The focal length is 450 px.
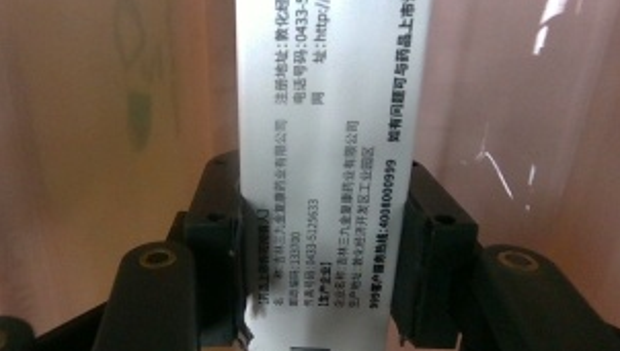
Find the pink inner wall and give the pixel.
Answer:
(56, 85)

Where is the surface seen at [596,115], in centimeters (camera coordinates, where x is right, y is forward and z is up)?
(10.6, 17.6, 2.2)

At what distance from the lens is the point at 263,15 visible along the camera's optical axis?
70 mm

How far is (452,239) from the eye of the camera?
7.8cm

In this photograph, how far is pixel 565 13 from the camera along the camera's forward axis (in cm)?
16.2

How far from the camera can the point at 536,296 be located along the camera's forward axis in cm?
6.6

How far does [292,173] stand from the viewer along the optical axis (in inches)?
3.17

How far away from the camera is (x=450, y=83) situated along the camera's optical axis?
174mm

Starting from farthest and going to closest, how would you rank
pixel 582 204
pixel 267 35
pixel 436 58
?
1. pixel 582 204
2. pixel 436 58
3. pixel 267 35

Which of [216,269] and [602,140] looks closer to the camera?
[216,269]

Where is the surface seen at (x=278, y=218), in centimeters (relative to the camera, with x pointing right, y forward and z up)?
(-0.6, 8.4, -0.8)

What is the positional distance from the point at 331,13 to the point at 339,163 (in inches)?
1.00

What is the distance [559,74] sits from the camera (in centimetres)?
17.1

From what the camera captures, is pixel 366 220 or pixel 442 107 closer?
pixel 366 220

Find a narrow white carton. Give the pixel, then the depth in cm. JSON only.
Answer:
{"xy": [329, 76], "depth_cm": 7.5}

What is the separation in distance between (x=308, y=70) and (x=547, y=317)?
0.049 m

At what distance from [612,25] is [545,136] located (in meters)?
0.043

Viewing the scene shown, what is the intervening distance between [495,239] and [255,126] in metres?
0.156

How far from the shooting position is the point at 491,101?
0.176m
